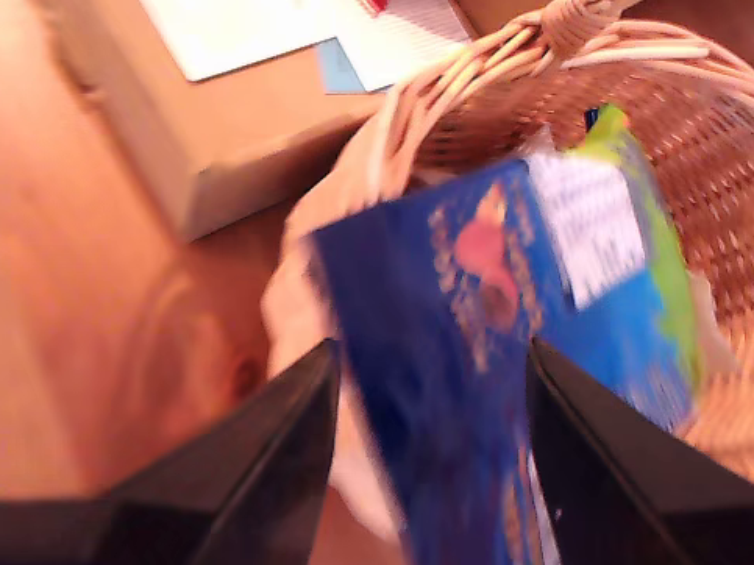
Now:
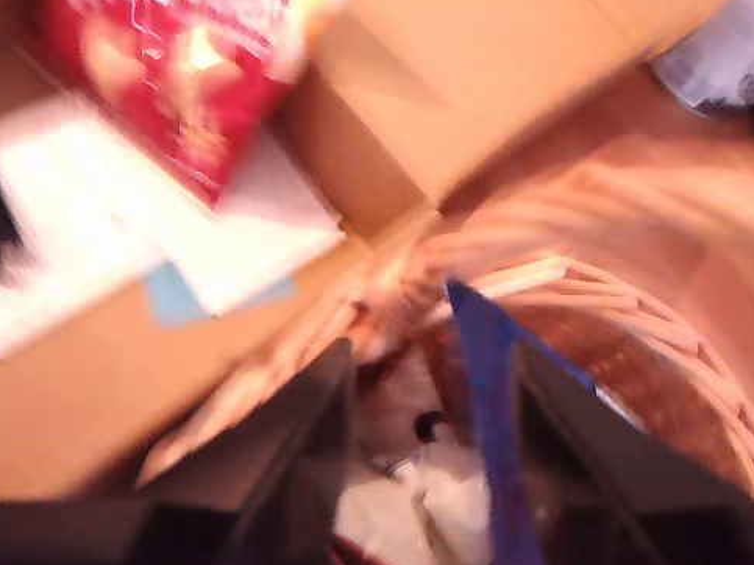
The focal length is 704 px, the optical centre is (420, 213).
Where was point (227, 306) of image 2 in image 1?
[379, 87]
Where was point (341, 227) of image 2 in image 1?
hidden
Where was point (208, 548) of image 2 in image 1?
on the gripper
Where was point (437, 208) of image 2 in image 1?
hidden
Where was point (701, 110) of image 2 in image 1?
out of view
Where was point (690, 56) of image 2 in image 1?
out of view
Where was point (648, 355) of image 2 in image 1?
out of view
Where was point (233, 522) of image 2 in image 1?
on the gripper
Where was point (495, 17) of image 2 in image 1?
out of view
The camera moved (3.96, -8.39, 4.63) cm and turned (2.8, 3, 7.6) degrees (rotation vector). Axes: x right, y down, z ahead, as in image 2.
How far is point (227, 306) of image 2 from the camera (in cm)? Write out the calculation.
In image 1: (379, 87)
Lens distortion: small
Corrected for the turn = (379, 87) rotated by (-2.8, -3, -7.6) degrees = (328, 131)
Shift in y = 131 - 306 = -175 px
Pixels from centre = 131 - 213 = -82 px
Depth = (focal length * move down - pixels from centre * move ahead) / shift = (704 * (-8.39) - (-82) * 4.63) / (-175) = (-5906.56 - (-379.66)) / (-175) = -5526.9 / (-175) = 31.6 cm
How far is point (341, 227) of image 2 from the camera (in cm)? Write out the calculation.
In image 1: hidden, so can't triangulate
Depth by eye ≈ 35.6 cm
